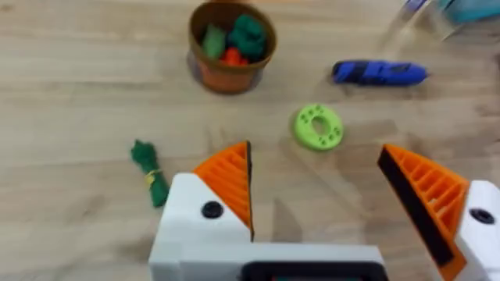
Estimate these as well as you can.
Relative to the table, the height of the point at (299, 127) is 2 cm.
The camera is 44 cm above the table.
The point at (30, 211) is 0 cm above the table.
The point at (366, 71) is 4 cm above the table.
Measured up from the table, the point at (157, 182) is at 2 cm.
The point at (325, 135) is 2 cm above the table.
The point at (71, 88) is 0 cm above the table.
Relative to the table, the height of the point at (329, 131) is 2 cm.
